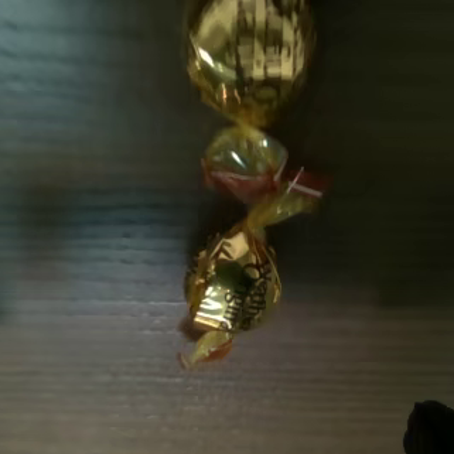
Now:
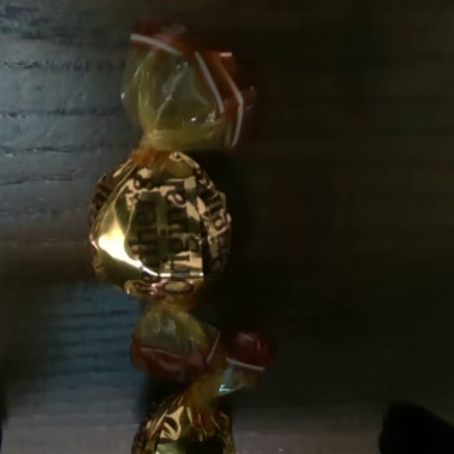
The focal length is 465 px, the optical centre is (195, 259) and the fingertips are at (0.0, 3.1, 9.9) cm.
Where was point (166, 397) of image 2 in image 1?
[223, 228]
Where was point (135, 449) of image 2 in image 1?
[188, 279]
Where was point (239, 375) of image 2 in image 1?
[298, 201]
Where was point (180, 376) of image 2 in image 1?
[244, 199]
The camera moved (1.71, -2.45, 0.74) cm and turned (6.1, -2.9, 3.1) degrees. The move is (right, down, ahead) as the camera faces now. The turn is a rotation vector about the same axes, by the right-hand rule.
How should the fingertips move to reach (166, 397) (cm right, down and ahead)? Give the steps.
Match in image 1: (223, 228)
Lens distortion: small
Without the rotation = (223, 228) rotated by (-6.1, 2.9, -3.1) degrees = (246, 275)
Parallax in y = 275 - 397 = -122 px
Pixels from centre = 275 - 259 = 16 px
Depth = (focal length × move down - pixels from centre × move ahead) / parallax = (465 × (-2.45) - 16 × 0.74) / (-122) = (-1139.25 - 11.84) / (-122) = -1151.09 / (-122) = 9.4 cm
Right of the camera = (x - centre x) × depth / focal length = (166 - 195) × 9.4 / 465 = -0.6 cm
Down from the camera = (y - centre y) × depth / focal length = (397 - 259) × 9.4 / 465 = 2.8 cm
From the fingertips = (right, down, depth) - fingertips = (-0.6, 2.8, 9.4) - (0.0, 3.1, 9.9) = (-0.6, -0.3, -0.5) cm
Between the fingers? yes
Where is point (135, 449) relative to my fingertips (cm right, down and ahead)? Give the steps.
Match in image 1: (188, 279)
Lens distortion: small
Without the rotation = (188, 279) rotated by (-6.1, 2.9, -3.1) degrees = (214, 329)
Parallax in y = 329 - 449 = -120 px
Pixels from centre = 329 - 259 = 70 px
Depth = (focal length × move down - pixels from centre × move ahead) / parallax = (465 × (-2.45) - 70 × 0.74) / (-120) = (-1139.25 - 51.8) / (-120) = -1191.05 / (-120) = 9.9 cm
Right of the camera = (x - centre x) × depth / focal length = (135 - 195) × 9.9 / 465 = -1.3 cm
Down from the camera = (y - centre y) × depth / focal length = (449 - 259) × 9.9 / 465 = 4.0 cm
From the fingertips = (right, down, depth) - fingertips = (-1.3, 4.0, 9.9) - (0.0, 3.1, 9.9) = (-1.3, 0.9, 0.0) cm
Between the fingers? yes
